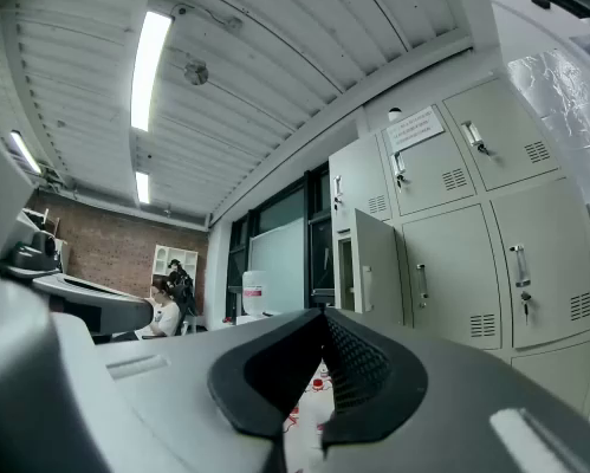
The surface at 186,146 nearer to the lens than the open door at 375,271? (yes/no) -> No
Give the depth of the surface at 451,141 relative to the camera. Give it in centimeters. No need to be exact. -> 42cm
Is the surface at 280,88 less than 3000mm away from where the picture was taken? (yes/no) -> Yes
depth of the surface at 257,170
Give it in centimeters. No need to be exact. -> 270cm
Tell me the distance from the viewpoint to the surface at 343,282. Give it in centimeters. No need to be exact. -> 73cm
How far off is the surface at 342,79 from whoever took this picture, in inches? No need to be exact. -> 52in
